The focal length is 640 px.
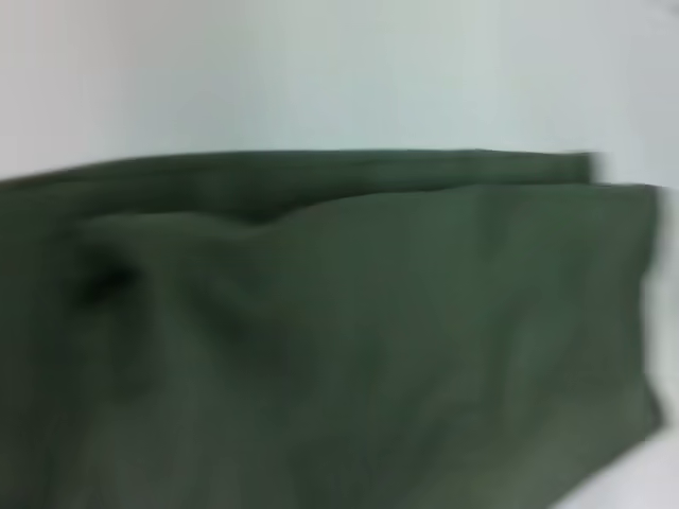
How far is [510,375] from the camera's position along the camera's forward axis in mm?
410

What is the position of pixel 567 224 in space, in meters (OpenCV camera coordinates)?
(0.175, -0.025, 0.485)

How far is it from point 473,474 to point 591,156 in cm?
30.4

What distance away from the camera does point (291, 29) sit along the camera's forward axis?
0.355 m

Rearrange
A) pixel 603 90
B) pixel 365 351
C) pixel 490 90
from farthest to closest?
pixel 603 90 > pixel 490 90 > pixel 365 351

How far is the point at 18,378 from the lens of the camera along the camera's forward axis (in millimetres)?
233

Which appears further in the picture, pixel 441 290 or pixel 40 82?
pixel 441 290

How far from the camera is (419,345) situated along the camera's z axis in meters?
0.363

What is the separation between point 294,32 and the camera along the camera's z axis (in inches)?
14.02

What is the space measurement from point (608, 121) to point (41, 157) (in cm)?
49.4

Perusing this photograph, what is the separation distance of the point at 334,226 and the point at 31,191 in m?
0.145

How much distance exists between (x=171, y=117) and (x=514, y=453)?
0.923 ft

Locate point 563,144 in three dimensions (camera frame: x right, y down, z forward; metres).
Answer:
(0.186, -0.092, 0.523)

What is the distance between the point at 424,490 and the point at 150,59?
0.842ft

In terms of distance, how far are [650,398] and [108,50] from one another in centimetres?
47.3

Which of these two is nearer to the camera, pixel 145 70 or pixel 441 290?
pixel 145 70

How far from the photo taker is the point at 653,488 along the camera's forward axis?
0.504 meters

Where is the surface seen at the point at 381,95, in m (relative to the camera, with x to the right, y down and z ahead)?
(0.030, -0.098, 0.392)

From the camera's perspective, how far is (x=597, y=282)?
0.501 metres

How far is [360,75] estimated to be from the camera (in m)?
0.384

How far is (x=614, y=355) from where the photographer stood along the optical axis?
0.499m

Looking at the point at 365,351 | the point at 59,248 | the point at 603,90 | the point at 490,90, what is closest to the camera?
the point at 59,248

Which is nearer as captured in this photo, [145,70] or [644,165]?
[145,70]
